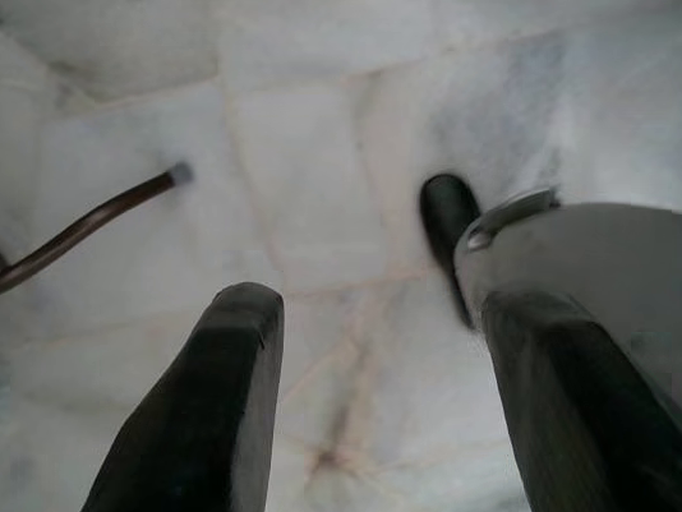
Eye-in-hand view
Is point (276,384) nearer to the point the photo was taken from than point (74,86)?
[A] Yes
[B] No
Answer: [A] Yes
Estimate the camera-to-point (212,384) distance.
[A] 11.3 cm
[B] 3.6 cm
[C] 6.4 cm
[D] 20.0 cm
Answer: [C] 6.4 cm
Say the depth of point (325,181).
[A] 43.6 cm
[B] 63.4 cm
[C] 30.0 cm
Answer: [B] 63.4 cm
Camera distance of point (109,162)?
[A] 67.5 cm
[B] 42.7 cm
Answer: [A] 67.5 cm
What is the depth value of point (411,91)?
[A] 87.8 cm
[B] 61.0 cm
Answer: [B] 61.0 cm
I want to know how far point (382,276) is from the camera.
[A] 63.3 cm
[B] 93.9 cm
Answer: [A] 63.3 cm
